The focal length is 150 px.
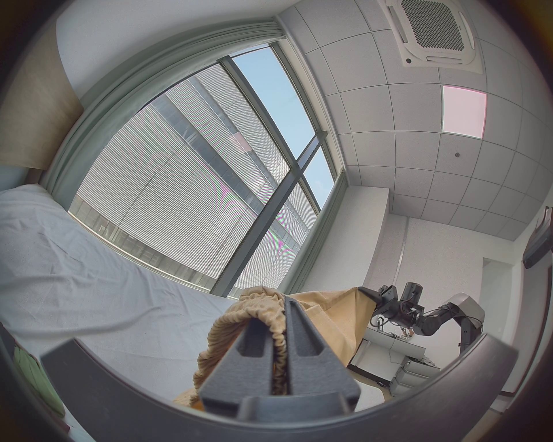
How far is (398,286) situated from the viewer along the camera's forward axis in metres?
1.877

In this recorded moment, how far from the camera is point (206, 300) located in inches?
37.72

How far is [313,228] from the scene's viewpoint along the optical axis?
6.878 ft

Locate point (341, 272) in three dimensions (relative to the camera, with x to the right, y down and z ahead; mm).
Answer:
(912, 708, 1913)

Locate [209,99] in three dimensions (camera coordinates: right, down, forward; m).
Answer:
(-0.555, -1.014, 0.959)

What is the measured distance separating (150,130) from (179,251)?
3.019 ft

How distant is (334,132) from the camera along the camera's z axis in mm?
1924

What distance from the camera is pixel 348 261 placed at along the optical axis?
6.402 ft

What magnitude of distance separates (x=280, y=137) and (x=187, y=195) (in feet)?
3.773

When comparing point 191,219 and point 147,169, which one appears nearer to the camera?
point 147,169

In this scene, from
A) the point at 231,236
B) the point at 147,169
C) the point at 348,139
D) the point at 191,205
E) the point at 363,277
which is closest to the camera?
the point at 147,169

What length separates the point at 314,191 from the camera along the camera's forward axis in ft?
7.186

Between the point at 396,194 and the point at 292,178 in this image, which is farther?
the point at 396,194

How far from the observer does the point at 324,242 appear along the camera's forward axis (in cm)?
230.3

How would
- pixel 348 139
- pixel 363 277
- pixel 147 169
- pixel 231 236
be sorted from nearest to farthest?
pixel 147 169 → pixel 231 236 → pixel 363 277 → pixel 348 139

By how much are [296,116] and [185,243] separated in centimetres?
201.4

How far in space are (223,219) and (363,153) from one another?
2.230m

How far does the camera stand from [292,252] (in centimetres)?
196.4

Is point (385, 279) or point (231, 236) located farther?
point (385, 279)

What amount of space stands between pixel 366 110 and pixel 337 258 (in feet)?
6.783

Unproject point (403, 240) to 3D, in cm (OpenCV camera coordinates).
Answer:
(239.6, 36.3, 224.7)

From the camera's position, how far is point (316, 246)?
7.054 feet

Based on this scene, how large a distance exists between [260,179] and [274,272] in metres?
1.104
